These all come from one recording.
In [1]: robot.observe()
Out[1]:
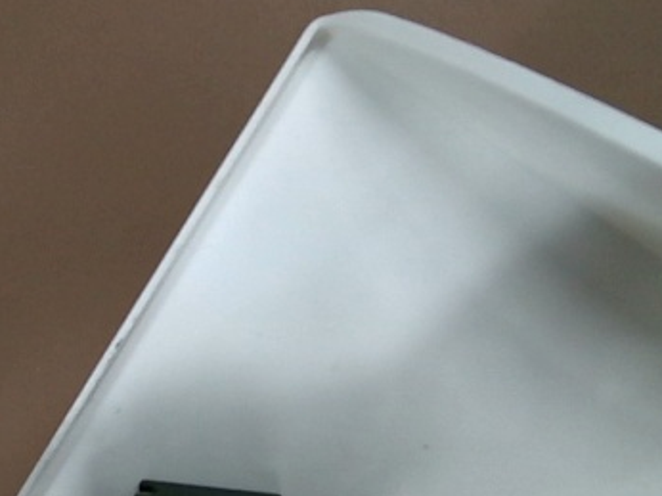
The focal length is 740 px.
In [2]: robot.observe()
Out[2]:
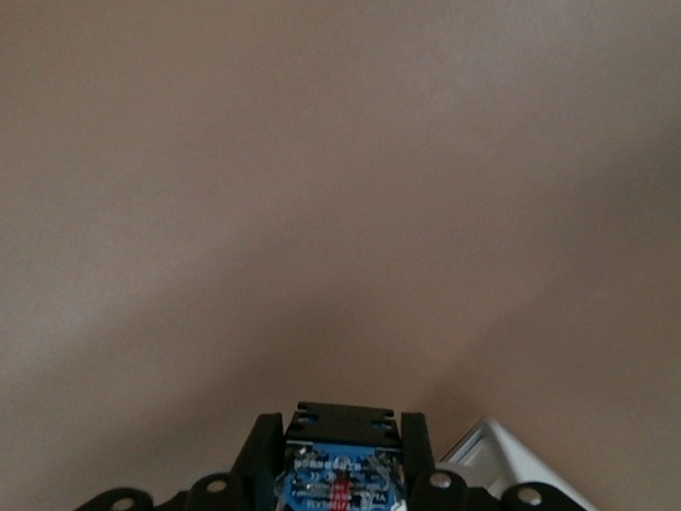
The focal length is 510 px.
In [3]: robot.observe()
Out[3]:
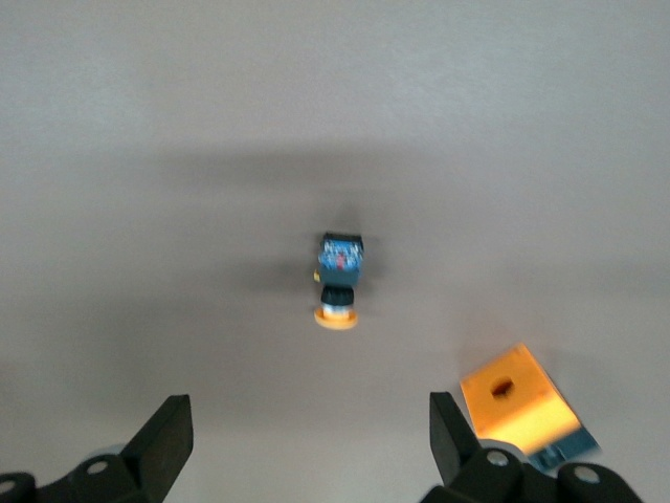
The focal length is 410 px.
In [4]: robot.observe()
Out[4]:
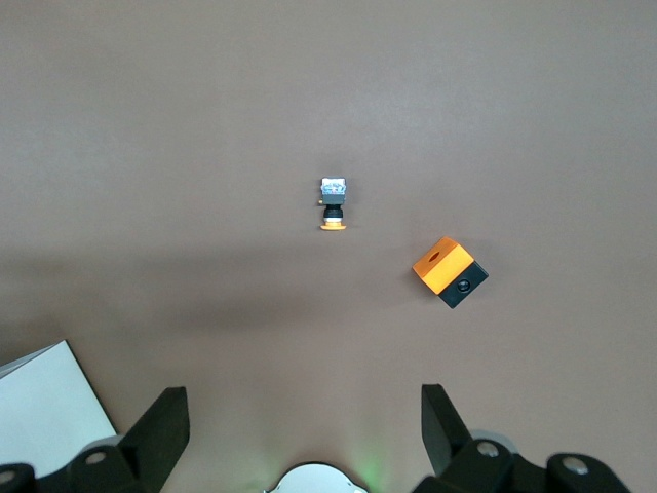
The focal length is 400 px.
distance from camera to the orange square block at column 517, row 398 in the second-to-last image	33 cm
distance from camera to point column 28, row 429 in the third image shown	46 cm
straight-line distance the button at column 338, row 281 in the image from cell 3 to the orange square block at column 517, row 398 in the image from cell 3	17 cm
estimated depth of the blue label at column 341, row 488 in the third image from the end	14 cm
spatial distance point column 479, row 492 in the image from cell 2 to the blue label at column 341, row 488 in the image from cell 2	4 cm
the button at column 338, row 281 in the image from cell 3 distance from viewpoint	34 cm
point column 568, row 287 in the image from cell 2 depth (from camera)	46 cm
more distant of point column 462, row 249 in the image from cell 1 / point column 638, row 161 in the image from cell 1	Point column 462, row 249 in the image from cell 1
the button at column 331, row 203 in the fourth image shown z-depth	59 cm
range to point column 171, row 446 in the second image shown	51 cm
